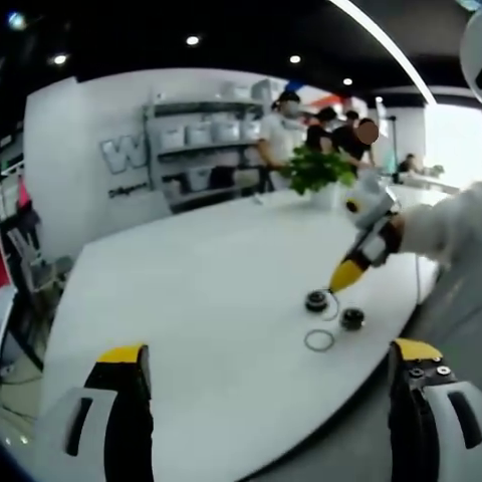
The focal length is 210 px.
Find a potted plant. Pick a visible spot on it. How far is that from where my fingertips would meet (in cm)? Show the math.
Where the fingertips would meet: at (270, 344), depth ≈ 11.6 cm
Potted plant: at (318, 166), depth ≈ 87.6 cm
Ahead = object depth - fingertip depth = 87.6 - 11.6 = 76.0 cm
Right of the fingertips ≈ 23.7 cm
Down from the fingertips ≈ -40.7 cm
Total distance = √(ahead² + right² + down²) = √(76.0² + 23.7² + (-40.7)²) = 89.4 cm
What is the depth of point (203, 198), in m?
2.667
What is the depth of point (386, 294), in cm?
36.7
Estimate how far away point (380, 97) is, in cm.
376.2
